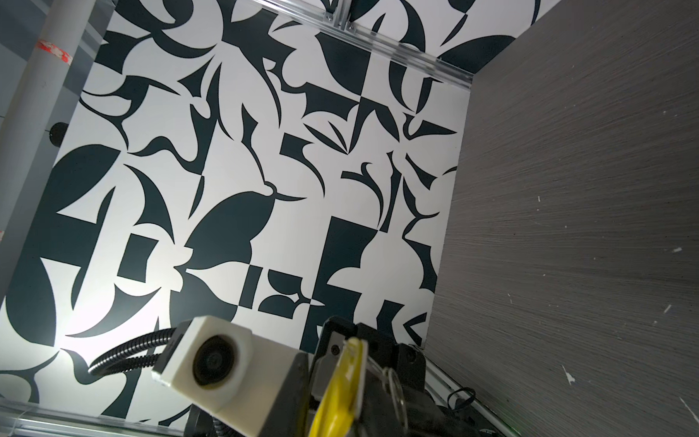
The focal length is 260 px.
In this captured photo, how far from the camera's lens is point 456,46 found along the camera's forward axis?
71.5cm

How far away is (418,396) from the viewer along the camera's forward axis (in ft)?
0.479

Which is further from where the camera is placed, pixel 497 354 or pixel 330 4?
pixel 330 4

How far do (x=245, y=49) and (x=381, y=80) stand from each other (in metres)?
0.379

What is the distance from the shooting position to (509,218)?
51.0 cm

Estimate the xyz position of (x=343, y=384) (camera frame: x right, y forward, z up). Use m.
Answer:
(-0.002, 0.070, -0.042)

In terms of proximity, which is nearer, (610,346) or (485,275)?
(610,346)

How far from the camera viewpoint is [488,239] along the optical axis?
21.41 inches

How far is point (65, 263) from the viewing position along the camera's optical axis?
1.756ft

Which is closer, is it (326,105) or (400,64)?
(326,105)

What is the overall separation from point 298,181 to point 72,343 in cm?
60.5

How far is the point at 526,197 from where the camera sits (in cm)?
48.3

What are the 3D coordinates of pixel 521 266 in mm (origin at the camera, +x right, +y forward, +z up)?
(286, 458, -76)

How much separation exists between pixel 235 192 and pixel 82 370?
48.8cm

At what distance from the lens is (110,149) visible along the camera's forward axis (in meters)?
0.574

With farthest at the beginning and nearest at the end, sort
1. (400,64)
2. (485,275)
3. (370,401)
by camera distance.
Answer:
(400,64)
(485,275)
(370,401)

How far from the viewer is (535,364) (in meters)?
0.398

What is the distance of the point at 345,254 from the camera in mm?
694

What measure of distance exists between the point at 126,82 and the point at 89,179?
236 millimetres

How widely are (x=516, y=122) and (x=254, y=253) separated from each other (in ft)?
2.105

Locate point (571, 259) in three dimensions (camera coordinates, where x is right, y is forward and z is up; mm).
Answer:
(309, 388, -54)

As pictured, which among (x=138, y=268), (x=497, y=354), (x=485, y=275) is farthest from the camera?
(x=138, y=268)

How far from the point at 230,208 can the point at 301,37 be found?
48.6 centimetres
